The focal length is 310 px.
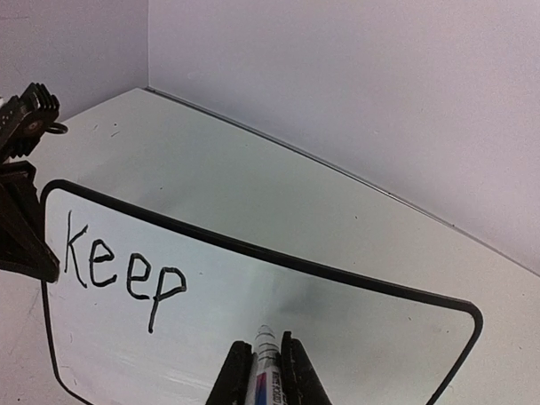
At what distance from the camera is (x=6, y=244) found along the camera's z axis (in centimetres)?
16.5

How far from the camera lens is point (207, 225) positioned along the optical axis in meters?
0.428

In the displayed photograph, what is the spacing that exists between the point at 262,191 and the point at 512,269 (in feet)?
1.653

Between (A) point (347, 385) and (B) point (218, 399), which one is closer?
(B) point (218, 399)

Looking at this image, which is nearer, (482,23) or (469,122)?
(482,23)

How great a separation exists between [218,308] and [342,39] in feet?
1.615

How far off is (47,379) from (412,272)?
496mm

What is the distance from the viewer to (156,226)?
0.158 metres

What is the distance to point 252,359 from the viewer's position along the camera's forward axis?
0.086 m

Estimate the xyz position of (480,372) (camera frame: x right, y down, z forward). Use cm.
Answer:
(28.5, 23.0, 30.3)

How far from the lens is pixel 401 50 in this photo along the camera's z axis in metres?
0.435

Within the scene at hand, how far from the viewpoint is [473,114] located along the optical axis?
1.391ft

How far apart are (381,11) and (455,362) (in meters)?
0.495

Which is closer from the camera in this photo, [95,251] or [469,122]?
[95,251]

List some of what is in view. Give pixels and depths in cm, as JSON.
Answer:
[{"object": "marker", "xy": [267, 385], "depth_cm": 6.9}]

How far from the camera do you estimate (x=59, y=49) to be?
48.7cm

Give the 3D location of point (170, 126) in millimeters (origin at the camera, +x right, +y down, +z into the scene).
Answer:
(-208, -160, 608)

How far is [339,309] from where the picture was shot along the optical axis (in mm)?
153
